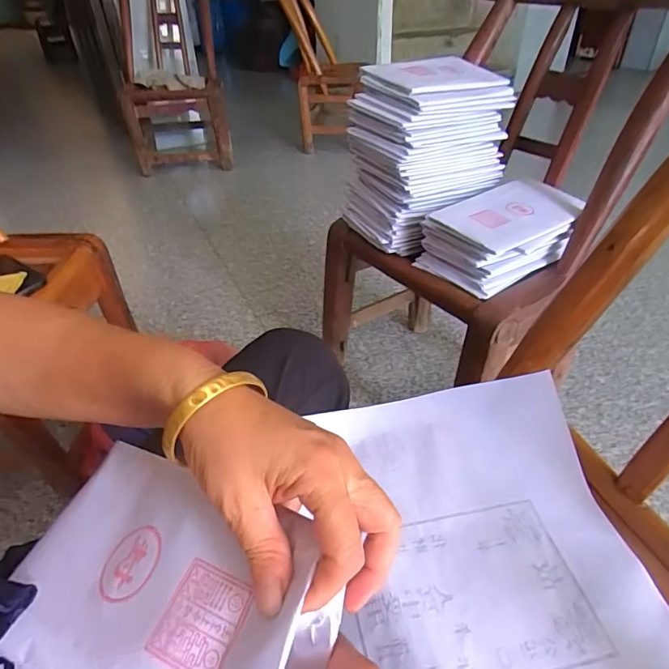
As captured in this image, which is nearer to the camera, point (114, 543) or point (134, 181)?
point (114, 543)

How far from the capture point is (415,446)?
440 millimetres

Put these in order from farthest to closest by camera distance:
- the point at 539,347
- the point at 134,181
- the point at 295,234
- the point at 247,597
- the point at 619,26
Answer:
1. the point at 134,181
2. the point at 295,234
3. the point at 619,26
4. the point at 539,347
5. the point at 247,597

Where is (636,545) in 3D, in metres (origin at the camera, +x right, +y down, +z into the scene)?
(0.248, 0.174, 0.384)

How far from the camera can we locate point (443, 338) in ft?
3.494

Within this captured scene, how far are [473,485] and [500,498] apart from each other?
0.024 metres

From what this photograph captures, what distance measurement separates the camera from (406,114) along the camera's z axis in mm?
638

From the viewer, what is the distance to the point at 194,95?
1.787 m

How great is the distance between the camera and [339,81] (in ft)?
6.471

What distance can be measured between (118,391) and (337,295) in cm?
63.9

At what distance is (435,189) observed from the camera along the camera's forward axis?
0.694m

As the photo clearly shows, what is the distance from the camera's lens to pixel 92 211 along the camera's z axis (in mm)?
1787

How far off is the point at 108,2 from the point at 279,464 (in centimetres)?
237.5

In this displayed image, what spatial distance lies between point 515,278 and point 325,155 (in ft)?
5.121

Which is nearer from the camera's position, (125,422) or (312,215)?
(125,422)

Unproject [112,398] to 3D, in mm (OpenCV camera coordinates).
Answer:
(-122, 35, 257)

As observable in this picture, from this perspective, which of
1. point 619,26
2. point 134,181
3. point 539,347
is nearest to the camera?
point 539,347

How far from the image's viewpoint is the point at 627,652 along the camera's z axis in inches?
12.76

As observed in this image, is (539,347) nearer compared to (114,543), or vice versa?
(114,543)

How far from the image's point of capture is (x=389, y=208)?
27.48 inches

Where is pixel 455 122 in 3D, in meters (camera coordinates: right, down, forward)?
(0.176, -0.309, 0.679)

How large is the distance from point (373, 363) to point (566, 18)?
2.220 feet

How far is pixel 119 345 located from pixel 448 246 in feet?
1.679
